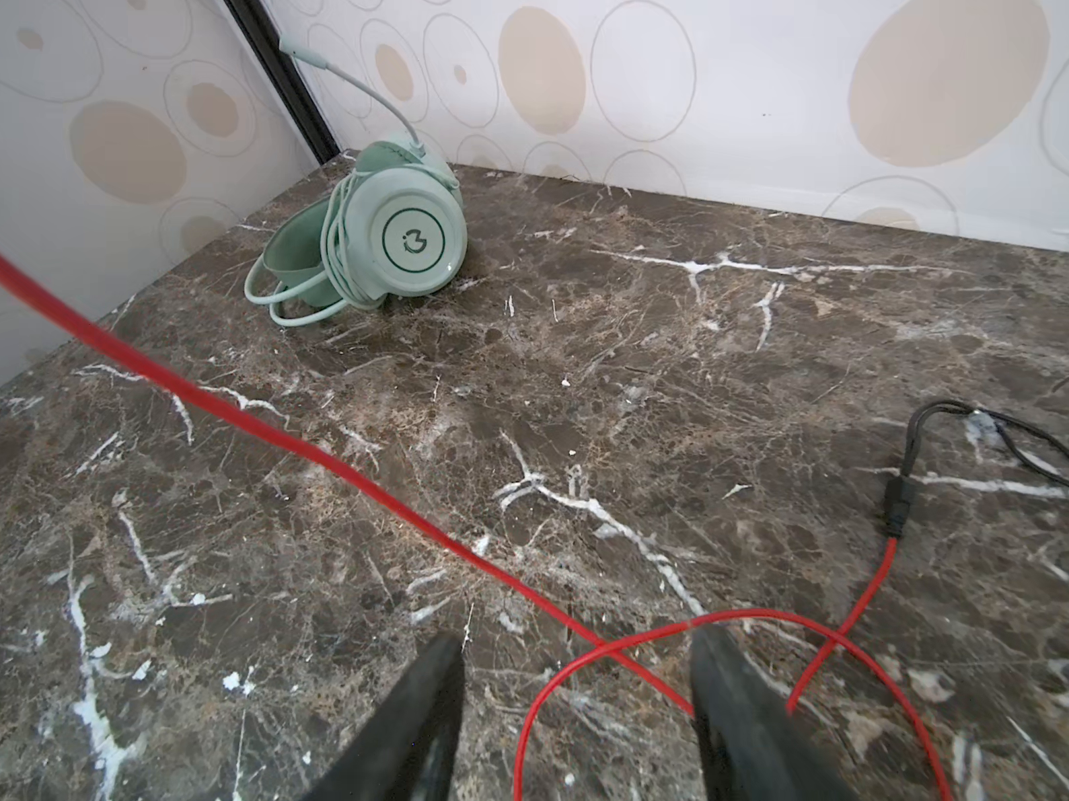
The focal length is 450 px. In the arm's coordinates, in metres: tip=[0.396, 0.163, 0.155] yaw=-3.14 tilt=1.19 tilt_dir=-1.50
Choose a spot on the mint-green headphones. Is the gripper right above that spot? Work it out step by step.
Mint-green headphones: pixel (374, 241)
Spot straight below the gripper: (631, 736)
Offset right in the picture ≈ -0.178 m
Offset up in the picture ≈ 0.308 m
Picture right, in the arm's axes = (cos(yaw), sin(yaw)) = (cos(-3.14), sin(-3.14)) = (-1.000, -0.002)
Picture up, in the arm's axes = (-sin(yaw), cos(yaw)) = (0.002, -1.000)
Move = offset right × picture right + offset up × picture up = -0.178 × (-1.000, -0.002) + 0.308 × (0.002, -1.000) = (0.179, -0.308) m
Goal = tip + move = (0.396, 0.163) + (0.179, -0.308) = (0.575, -0.145) m
Length of the move = √(0.179² + (-0.308)²) = 0.356 m
Lined up (within 0.02 m)? 0.356 ≥ 0.02, so no
